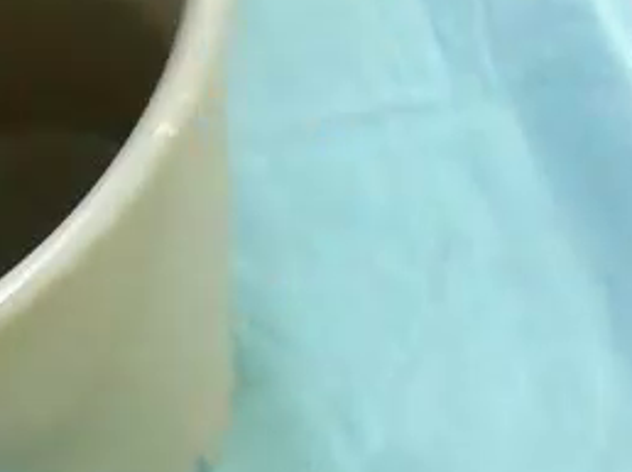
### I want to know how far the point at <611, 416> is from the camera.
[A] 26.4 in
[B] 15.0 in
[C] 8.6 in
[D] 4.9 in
C

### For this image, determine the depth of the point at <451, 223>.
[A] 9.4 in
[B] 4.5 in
A

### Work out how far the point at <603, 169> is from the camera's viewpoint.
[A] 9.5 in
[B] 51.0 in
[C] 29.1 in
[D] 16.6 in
A

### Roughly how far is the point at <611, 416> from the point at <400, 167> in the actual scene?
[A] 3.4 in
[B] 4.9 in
A

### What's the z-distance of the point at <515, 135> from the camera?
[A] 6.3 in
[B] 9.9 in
B

